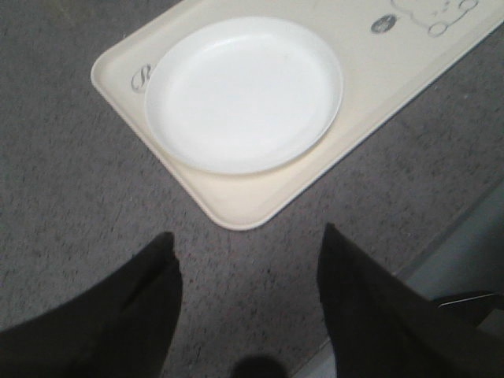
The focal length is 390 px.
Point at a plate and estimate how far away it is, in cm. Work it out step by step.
Position in the image: (244, 94)
Opposite edges: (146, 95), (341, 95)
Size in the image = 341 - 146 = 195 px
Real size ≈ 18.2 cm
Depth = focal length × real size / size in the image = 390 × 18.2 / 195 = 36.4 cm
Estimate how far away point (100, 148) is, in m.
0.371
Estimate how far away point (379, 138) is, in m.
0.330
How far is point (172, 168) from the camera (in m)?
0.334
